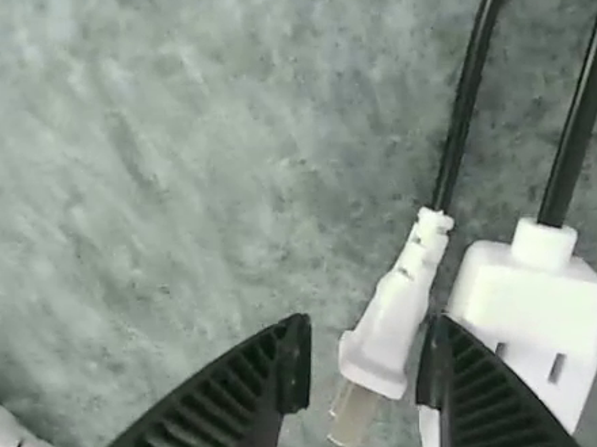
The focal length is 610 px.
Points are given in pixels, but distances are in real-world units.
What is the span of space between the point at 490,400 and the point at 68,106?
10.3cm

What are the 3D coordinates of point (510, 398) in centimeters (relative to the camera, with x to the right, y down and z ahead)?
(3.4, 2.9, 9.6)

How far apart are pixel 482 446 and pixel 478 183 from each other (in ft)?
0.192

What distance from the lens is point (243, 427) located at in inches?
3.70

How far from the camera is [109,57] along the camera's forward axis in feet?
0.428

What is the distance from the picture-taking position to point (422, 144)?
12.7cm

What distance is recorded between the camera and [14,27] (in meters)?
0.131

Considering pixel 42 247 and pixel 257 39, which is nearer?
pixel 257 39

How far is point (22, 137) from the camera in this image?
0.454ft

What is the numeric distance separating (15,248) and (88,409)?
0.144ft

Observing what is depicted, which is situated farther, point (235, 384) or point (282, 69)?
point (282, 69)

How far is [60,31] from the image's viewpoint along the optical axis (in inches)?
5.13

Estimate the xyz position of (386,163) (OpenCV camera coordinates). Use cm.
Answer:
(1.9, -1.3, 12.9)

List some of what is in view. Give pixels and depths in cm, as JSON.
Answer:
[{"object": "small white two-prong plug", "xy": [380, 337], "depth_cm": 12.7}, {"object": "white outlet block", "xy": [536, 318], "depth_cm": 11.5}]

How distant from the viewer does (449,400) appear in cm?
9.9

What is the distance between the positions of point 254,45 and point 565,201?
0.070m

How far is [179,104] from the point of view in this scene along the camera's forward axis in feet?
0.431

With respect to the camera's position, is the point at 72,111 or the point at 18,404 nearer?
the point at 72,111
